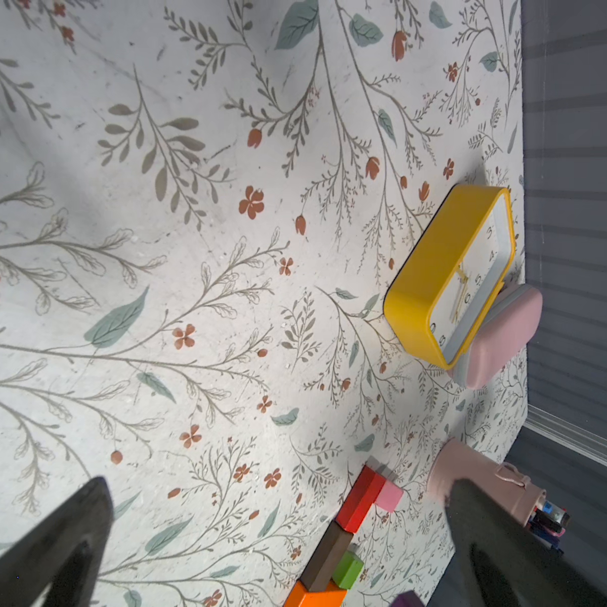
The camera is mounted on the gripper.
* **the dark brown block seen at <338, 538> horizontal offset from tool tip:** Right: 5.5 centimetres
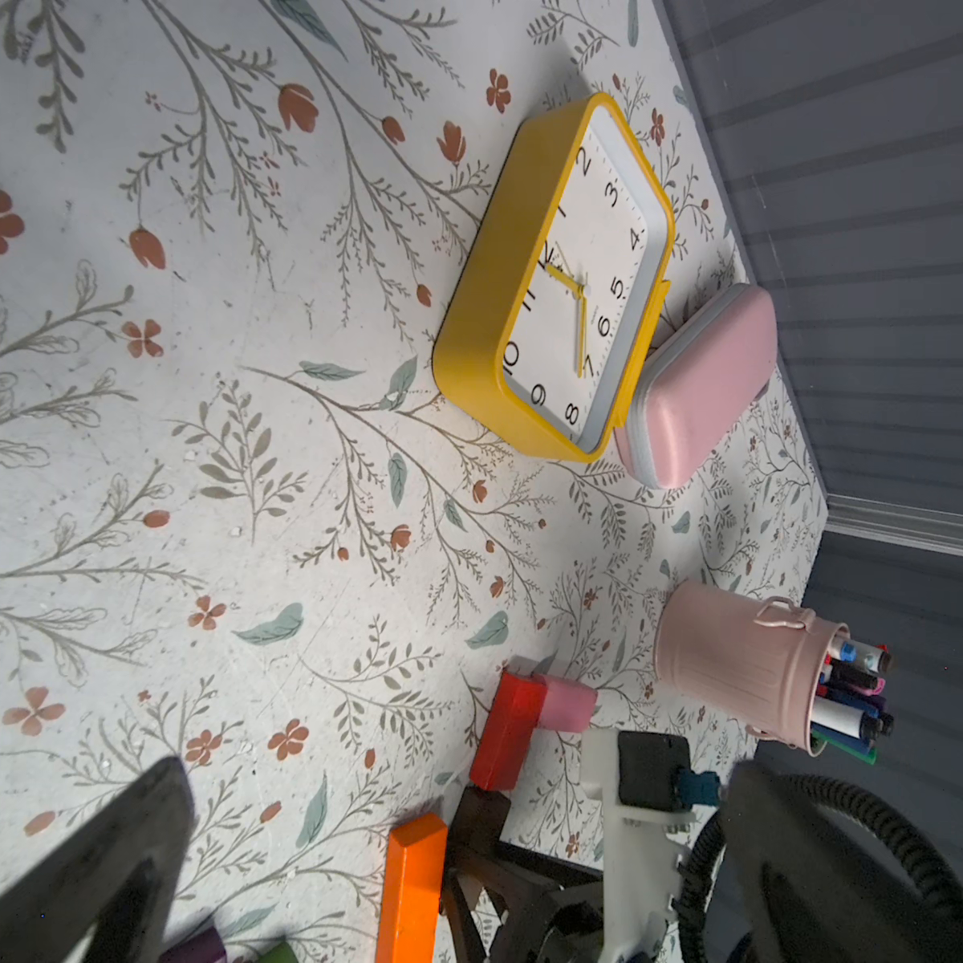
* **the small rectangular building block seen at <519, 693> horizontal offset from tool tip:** Right: 3.3 centimetres
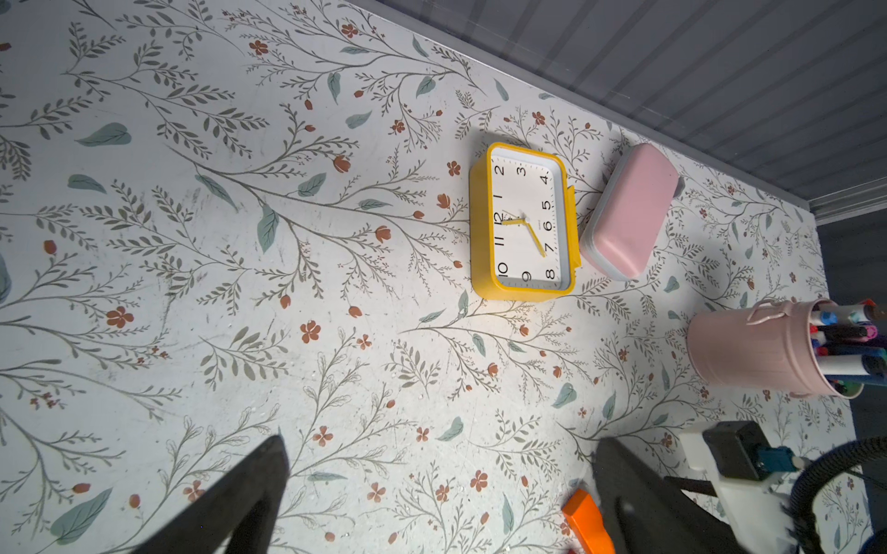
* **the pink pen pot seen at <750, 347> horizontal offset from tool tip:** Right: 33.7 centimetres
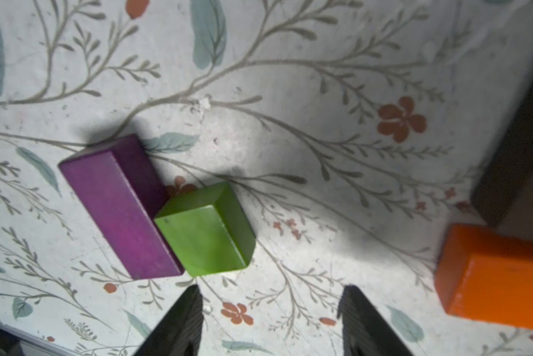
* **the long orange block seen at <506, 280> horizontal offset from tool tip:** Right: 7.4 centimetres
